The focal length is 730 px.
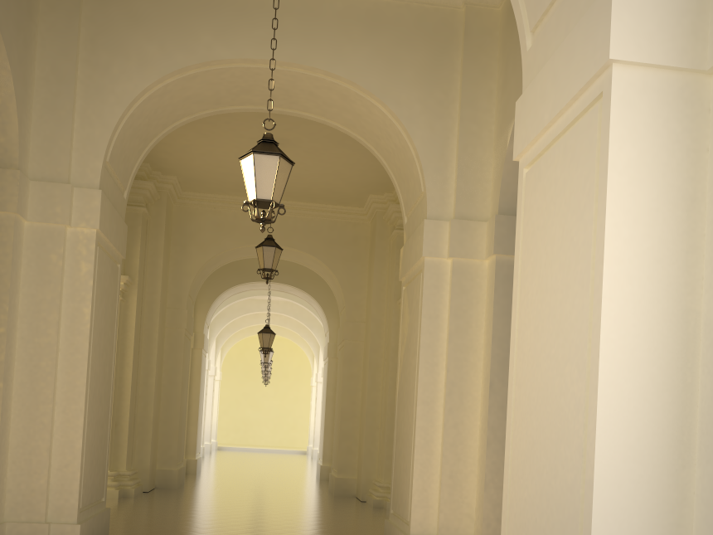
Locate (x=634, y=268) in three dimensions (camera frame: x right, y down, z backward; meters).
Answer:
(1.44, 0.01, -3.81)

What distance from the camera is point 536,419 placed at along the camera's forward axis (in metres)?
4.43

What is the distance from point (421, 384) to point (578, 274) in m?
4.22

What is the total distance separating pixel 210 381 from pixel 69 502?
85.3 ft

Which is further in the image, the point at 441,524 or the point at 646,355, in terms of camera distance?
the point at 441,524

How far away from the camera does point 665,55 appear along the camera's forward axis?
4028mm

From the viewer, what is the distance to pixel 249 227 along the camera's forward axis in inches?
666

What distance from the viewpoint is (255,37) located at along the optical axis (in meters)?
8.66

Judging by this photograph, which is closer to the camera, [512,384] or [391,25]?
[512,384]

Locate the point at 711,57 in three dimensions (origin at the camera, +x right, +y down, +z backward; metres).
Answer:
(1.83, -1.06, -4.02)

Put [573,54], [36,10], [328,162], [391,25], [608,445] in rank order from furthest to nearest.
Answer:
[328,162]
[391,25]
[36,10]
[573,54]
[608,445]

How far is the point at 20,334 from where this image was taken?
24.8ft

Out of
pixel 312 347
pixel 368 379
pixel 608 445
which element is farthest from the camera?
pixel 312 347

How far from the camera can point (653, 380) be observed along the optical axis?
3705 millimetres

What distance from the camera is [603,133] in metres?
4.01

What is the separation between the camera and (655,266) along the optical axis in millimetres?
3832

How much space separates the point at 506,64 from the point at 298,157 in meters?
6.39

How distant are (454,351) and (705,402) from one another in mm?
4518

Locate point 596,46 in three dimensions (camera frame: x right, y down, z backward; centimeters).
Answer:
(128, -116, -418)

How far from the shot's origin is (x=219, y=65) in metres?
8.75

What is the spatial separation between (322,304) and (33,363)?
551 inches

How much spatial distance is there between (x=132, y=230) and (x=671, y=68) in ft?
40.6

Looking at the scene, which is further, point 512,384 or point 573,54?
point 512,384
